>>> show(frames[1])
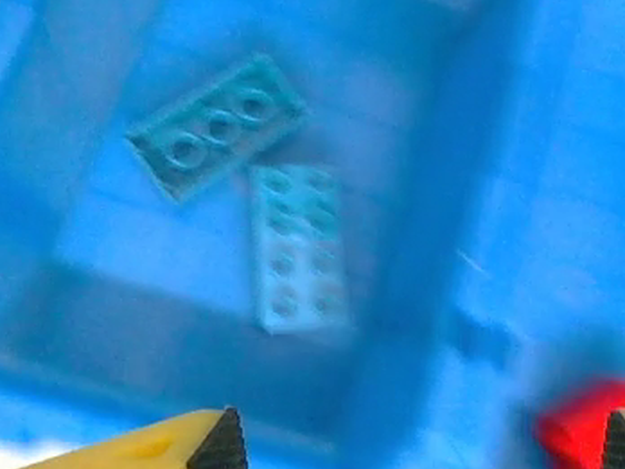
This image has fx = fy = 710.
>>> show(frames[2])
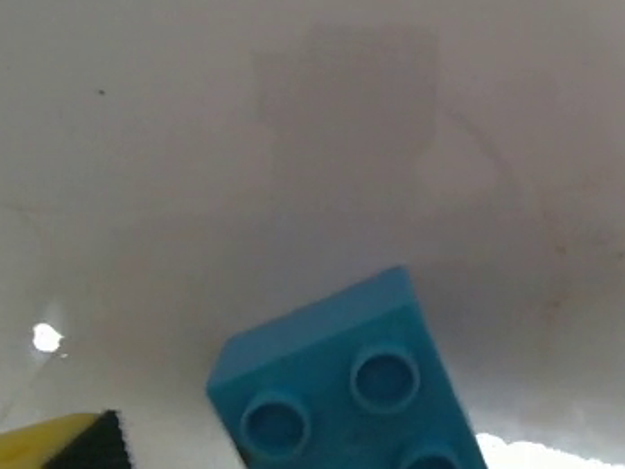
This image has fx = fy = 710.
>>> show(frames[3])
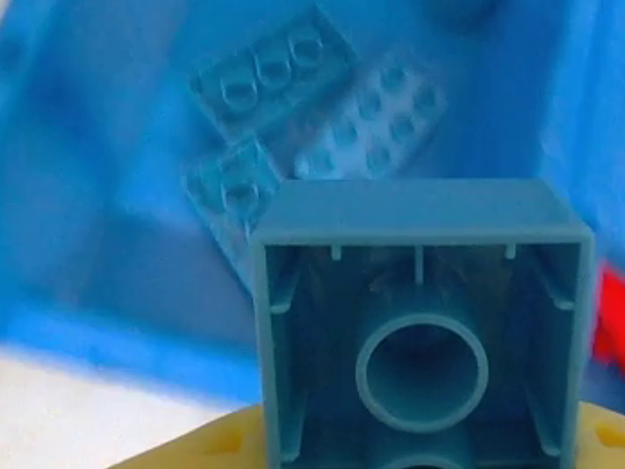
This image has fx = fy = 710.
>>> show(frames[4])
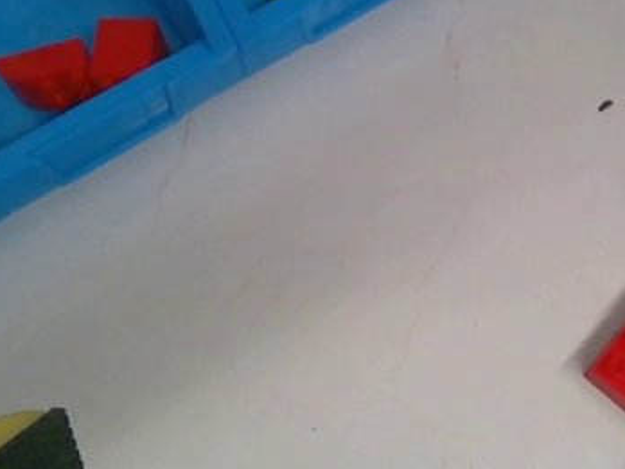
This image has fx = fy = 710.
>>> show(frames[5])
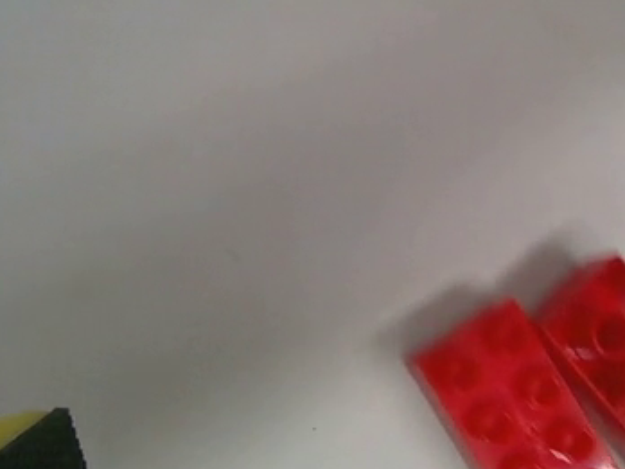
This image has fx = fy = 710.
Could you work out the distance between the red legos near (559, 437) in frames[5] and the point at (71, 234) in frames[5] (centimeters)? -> roughly 14 cm
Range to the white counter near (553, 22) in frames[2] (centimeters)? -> 11 cm from the camera.
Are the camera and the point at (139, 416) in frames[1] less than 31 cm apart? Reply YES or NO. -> YES
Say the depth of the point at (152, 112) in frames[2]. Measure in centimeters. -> 11 cm, roughly.
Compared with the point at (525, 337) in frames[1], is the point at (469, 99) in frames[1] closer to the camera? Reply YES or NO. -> YES
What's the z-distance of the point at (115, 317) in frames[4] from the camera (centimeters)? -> 38 cm or so.
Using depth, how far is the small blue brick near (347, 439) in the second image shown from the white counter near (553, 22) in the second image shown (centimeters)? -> ~7 cm
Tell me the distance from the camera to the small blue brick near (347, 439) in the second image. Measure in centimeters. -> About 10 cm from the camera.
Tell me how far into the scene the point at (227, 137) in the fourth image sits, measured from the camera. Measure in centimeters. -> About 41 cm.
